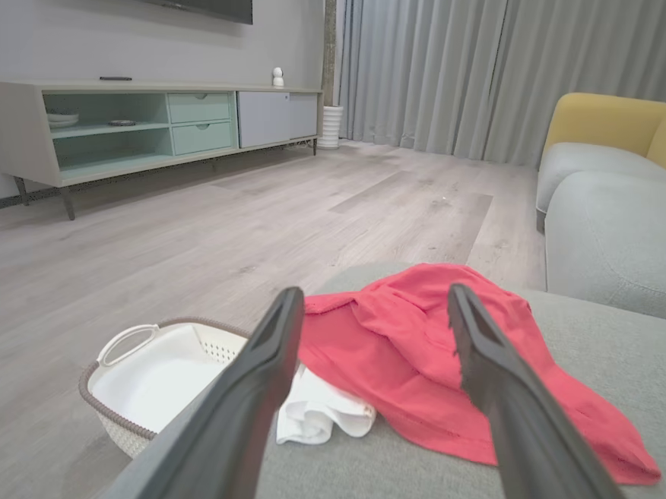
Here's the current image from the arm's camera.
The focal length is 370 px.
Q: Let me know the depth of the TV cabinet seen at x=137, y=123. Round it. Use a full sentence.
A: The camera is separated from the TV cabinet seen at x=137, y=123 by 72 in.
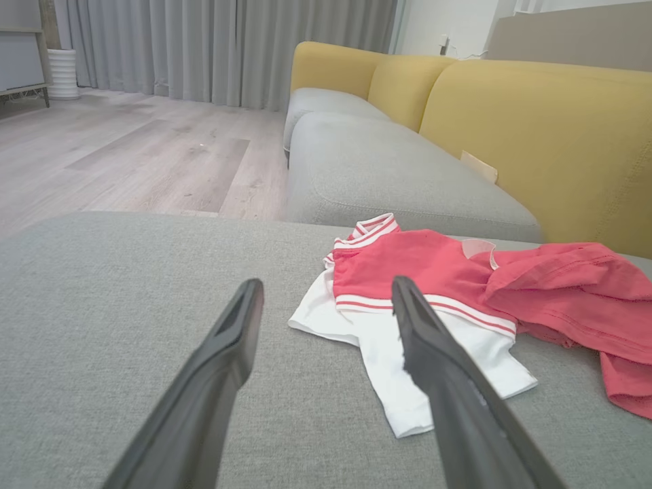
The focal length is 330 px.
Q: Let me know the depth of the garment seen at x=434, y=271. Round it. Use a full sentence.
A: The camera is separated from the garment seen at x=434, y=271 by 13 in.
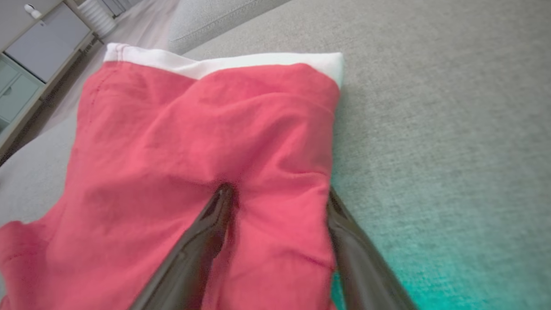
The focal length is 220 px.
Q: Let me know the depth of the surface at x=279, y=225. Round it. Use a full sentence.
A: The camera is separated from the surface at x=279, y=225 by 3 in.
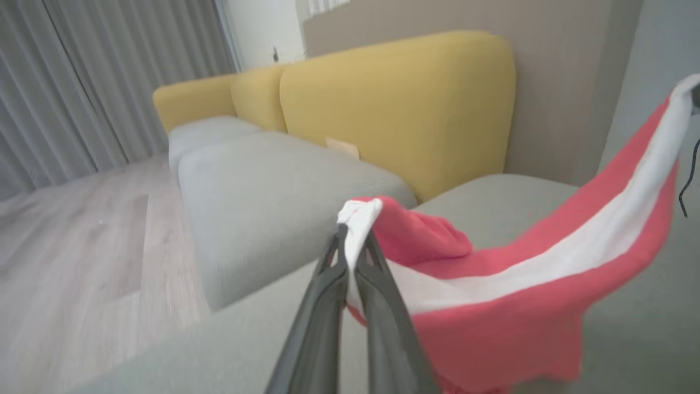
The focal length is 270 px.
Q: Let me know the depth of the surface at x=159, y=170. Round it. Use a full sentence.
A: The camera is separated from the surface at x=159, y=170 by 96 in.
